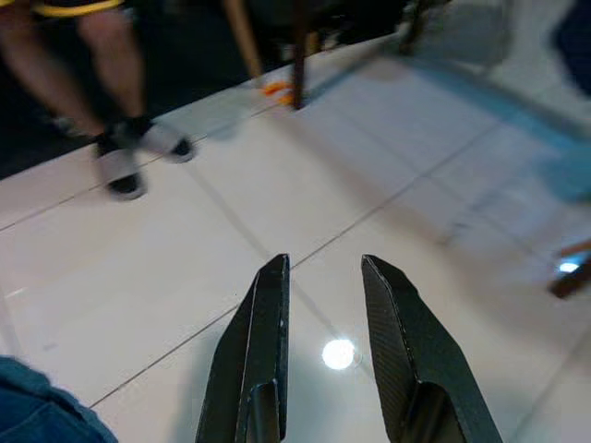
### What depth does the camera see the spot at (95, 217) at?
39.5 in

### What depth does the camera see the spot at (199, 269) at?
36.5 in

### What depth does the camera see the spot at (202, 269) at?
36.6 in

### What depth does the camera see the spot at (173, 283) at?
35.6 in

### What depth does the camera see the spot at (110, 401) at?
30.2 in

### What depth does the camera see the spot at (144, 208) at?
40.5 in

